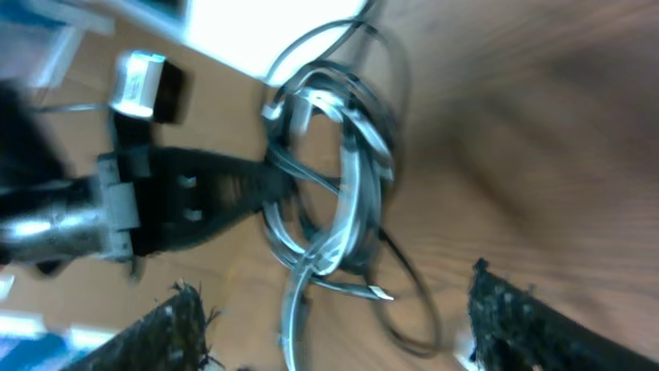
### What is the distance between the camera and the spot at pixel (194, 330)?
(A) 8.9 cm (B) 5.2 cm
(A)

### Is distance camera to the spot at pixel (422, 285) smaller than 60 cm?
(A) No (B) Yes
(B)

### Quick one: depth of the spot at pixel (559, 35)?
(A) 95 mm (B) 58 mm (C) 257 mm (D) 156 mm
(C)

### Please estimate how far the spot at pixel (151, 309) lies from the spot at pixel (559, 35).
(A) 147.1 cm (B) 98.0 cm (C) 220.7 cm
(B)

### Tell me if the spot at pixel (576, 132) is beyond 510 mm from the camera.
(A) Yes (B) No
(B)

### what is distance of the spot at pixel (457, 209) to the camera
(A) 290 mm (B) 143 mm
(A)

